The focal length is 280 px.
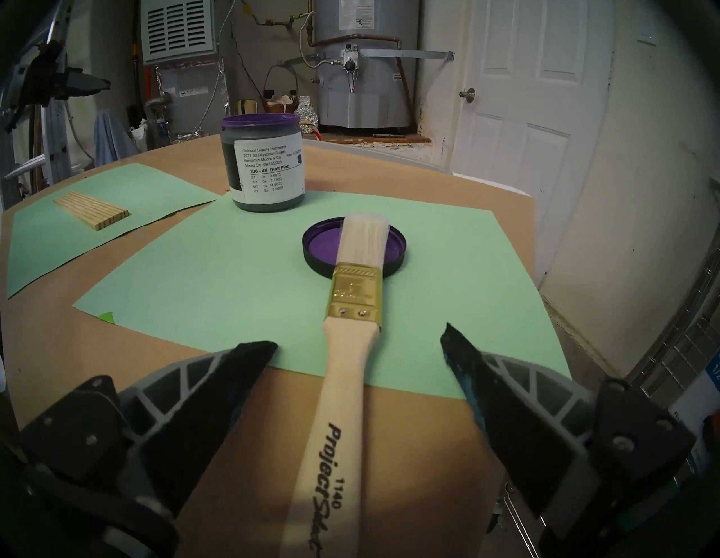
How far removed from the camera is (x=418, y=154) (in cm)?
161.0

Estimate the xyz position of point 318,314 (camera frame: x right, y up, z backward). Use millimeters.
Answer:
(-21, -23, -146)

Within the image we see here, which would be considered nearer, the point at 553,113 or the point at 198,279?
the point at 198,279

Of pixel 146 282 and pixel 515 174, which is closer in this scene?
pixel 146 282

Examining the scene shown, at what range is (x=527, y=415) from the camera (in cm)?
6.4

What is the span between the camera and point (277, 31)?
63.31 inches

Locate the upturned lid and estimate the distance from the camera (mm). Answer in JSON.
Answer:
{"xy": [395, 249], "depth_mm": 192}

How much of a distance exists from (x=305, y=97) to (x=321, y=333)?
1834 millimetres

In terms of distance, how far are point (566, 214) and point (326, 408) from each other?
1.092m

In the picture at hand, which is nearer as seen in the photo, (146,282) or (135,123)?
(146,282)

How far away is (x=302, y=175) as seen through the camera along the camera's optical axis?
258 millimetres

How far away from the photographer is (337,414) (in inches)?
3.62

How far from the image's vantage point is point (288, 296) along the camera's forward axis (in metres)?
0.156

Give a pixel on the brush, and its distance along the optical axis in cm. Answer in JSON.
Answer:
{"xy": [344, 373], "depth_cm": 10.5}

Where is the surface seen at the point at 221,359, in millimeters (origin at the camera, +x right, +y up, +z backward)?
(-45, -29, -86)

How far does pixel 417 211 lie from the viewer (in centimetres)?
26.4

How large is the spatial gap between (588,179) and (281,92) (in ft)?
6.410

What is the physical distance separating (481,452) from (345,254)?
0.114m

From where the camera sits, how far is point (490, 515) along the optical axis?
2.87 inches
